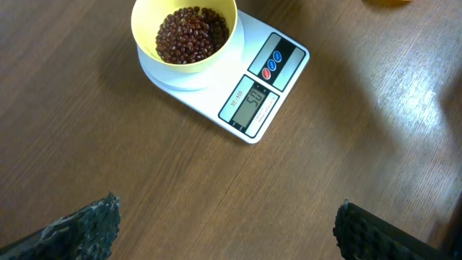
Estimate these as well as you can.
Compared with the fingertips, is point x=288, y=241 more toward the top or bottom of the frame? Bottom
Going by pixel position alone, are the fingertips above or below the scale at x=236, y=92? Below
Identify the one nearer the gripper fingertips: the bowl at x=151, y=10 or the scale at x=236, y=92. The scale
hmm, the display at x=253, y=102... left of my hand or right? Right
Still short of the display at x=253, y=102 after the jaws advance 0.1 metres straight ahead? Yep
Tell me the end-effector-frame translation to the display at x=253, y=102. 0.028 metres right, 0.029 metres down and 0.219 metres forward
